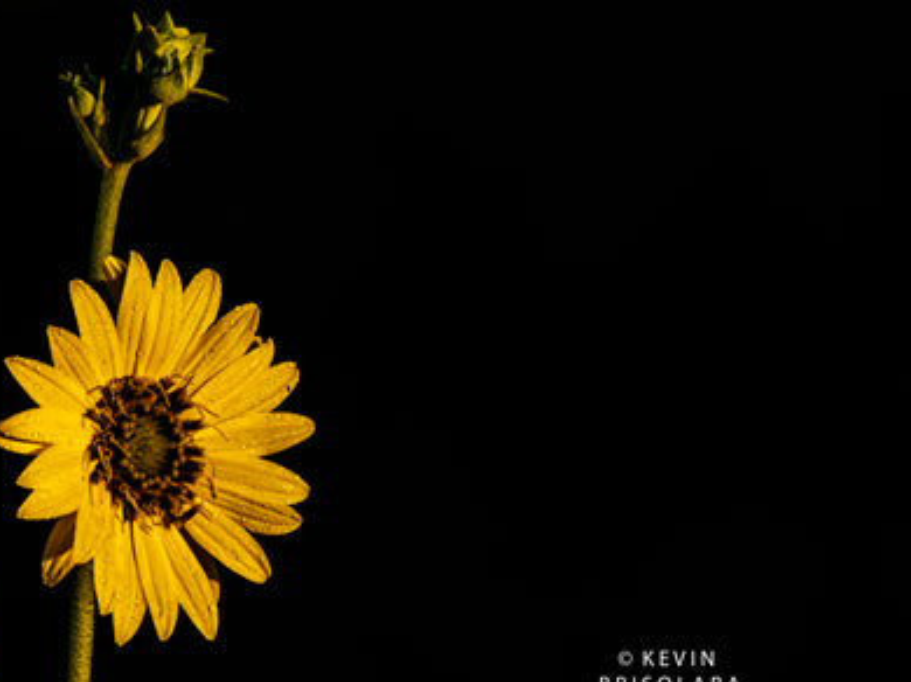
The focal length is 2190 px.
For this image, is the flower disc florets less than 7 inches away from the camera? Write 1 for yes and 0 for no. 0
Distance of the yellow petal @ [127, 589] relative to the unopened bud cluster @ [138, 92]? 3.7 inches
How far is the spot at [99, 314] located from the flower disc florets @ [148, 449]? 1.4 inches
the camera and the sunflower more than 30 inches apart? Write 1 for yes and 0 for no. 0
